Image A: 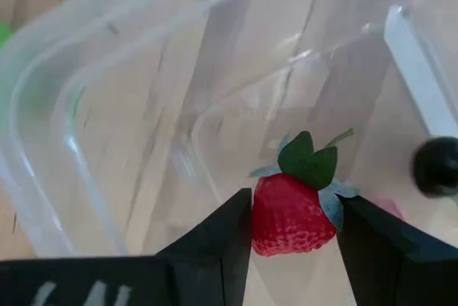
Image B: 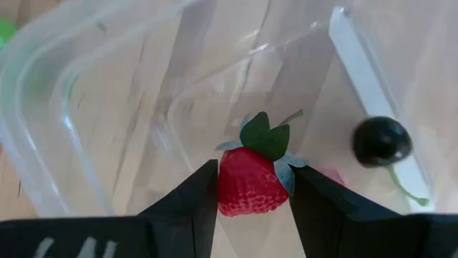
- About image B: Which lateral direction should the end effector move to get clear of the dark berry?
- Left
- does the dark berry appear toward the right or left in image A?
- Right
